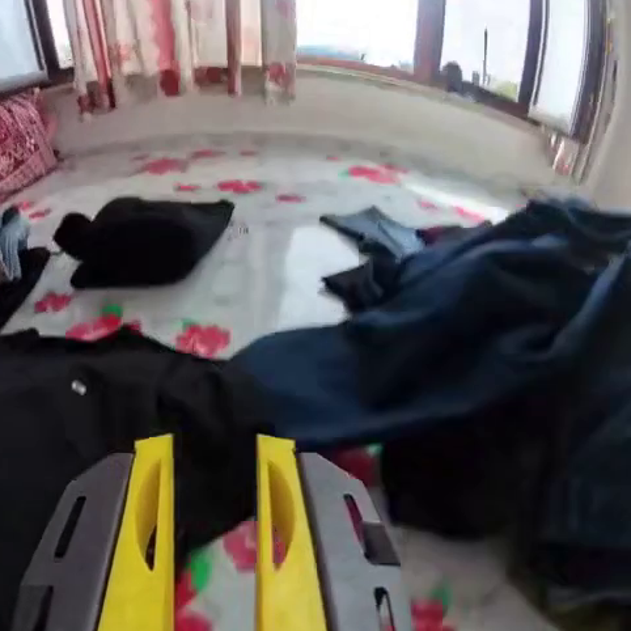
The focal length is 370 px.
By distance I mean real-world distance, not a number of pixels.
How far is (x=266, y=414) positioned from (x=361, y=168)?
5.409ft

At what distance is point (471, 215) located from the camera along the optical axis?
1.577m

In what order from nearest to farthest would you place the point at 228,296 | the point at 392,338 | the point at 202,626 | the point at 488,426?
the point at 202,626, the point at 488,426, the point at 392,338, the point at 228,296

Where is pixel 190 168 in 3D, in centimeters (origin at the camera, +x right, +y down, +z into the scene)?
(-49.1, -67.5, 157.8)

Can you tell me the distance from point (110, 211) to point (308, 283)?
0.464 metres

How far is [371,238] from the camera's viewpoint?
1027 mm

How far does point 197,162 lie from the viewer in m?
1.640

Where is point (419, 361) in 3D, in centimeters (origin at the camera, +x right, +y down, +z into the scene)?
(13.0, 5.1, 47.0)

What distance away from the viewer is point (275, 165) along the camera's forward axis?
65.60 inches

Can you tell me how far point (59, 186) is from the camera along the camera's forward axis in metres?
1.423

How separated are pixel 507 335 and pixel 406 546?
27.5cm

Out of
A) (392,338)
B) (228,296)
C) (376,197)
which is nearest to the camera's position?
(392,338)

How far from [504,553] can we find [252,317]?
0.578 meters

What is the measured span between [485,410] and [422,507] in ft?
0.469

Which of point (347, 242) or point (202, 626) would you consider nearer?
point (202, 626)

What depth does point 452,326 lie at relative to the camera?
0.461 metres

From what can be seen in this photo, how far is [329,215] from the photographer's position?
118.4cm

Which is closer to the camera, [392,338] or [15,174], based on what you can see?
[392,338]

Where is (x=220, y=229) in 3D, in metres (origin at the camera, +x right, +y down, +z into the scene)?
(-0.236, -0.234, 0.985)

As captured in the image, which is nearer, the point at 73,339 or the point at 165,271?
the point at 73,339

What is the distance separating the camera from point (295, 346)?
22.51 inches

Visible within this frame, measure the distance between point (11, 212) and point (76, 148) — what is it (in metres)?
1.500

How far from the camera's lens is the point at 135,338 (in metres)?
0.597
